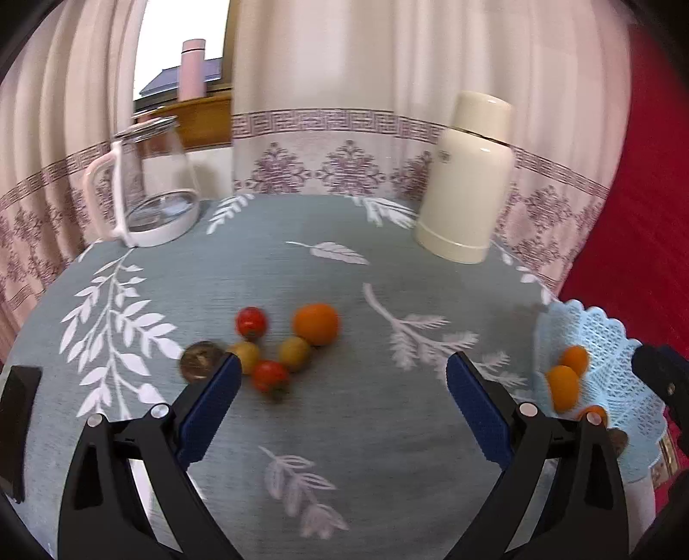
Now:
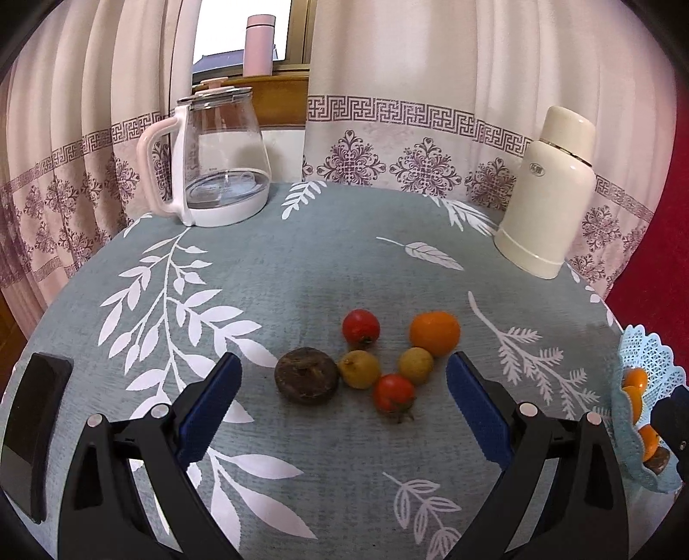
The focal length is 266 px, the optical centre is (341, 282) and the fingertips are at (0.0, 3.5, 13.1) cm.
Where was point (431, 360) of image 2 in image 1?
[306, 348]
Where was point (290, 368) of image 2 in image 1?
[186, 358]
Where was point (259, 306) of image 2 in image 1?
[177, 311]
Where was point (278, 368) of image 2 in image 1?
[181, 359]
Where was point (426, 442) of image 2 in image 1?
[303, 422]
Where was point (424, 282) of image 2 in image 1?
[323, 278]
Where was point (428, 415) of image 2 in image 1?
[307, 398]
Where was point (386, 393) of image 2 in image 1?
[262, 378]
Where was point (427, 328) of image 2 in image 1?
[307, 319]
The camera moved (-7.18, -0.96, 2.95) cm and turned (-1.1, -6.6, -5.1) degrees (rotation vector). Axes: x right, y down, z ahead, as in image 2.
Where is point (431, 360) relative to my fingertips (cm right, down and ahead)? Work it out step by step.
In image 1: (306, 348)
Lens distortion: too large to triangulate
Depth: about 17.4 cm
Right of the camera: about 6.3 cm
Down from the camera: about 5.6 cm
From the fingertips = (right, down, depth) - fingertips = (6.3, 5.6, 17.4) - (0.0, 3.5, 13.1) = (6.3, 2.1, 4.3) cm
Would the fingertips close on that exact spot? no
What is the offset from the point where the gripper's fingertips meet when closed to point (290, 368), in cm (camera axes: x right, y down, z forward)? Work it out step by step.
In image 1: (186, 358)
Lens distortion: too large to triangulate
Depth: about 15.9 cm
Right of the camera: about -3.2 cm
Down from the camera: about 5.5 cm
From the fingertips = (right, down, depth) - fingertips = (-3.2, 5.5, 15.9) - (0.0, 3.5, 13.1) = (-3.2, 2.0, 2.8) cm
Would the fingertips close on that exact spot? no
